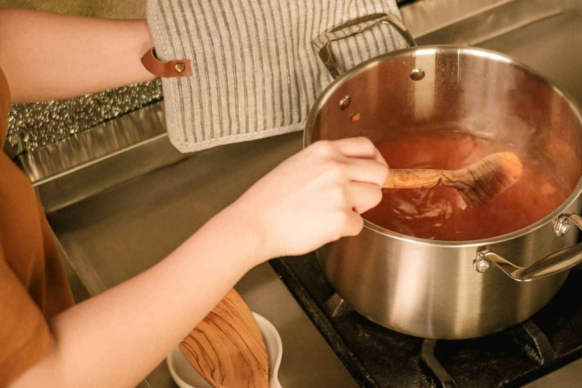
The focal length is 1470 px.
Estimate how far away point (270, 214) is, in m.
1.106
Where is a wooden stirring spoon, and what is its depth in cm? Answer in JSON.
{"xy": [464, 178], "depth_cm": 126.2}
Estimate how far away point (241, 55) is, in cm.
131.9
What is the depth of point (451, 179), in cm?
125.7
